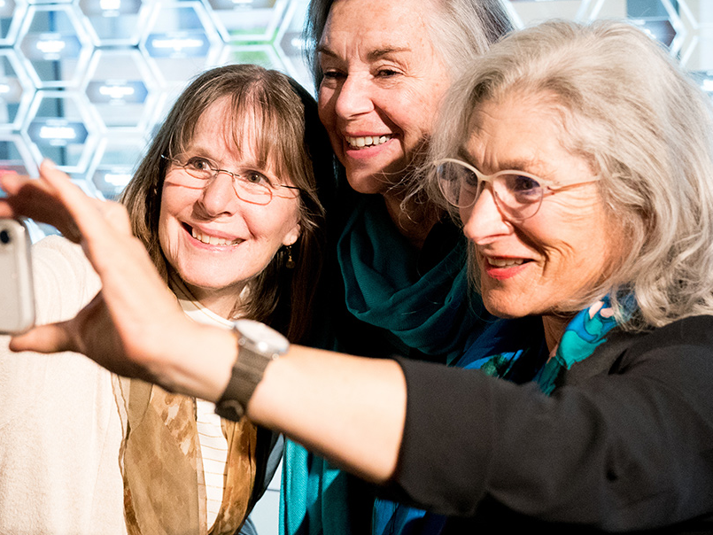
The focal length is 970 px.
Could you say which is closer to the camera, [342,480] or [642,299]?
[642,299]

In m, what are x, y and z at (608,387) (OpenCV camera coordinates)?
(0.19, 0.09, 0.75)

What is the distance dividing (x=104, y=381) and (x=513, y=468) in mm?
694

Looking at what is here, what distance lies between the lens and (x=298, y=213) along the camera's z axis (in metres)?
1.47

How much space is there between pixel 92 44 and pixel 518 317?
6.87 ft

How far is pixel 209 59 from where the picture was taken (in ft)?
9.08

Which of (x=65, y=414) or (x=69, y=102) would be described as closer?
(x=65, y=414)

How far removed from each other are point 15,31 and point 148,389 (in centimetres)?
209

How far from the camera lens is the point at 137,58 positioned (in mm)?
2828

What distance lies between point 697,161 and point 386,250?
0.60 m

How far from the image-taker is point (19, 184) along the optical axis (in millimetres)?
691

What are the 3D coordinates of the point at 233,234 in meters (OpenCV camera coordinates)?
(-0.17, -0.05, 1.37)

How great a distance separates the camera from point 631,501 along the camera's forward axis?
0.69 meters

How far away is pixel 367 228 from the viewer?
153 cm

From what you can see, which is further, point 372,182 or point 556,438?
point 372,182

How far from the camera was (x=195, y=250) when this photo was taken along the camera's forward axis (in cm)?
137

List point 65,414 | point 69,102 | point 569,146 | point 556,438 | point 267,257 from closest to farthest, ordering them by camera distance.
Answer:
point 556,438 → point 569,146 → point 65,414 → point 267,257 → point 69,102

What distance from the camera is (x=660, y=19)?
231 centimetres

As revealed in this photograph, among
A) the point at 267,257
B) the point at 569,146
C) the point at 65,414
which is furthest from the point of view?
the point at 267,257

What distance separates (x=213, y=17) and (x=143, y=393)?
1.73m

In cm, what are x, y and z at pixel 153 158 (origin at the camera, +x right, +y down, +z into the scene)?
(-30, -16, 143)

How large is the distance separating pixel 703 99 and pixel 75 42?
231 centimetres

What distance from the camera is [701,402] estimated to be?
0.75m
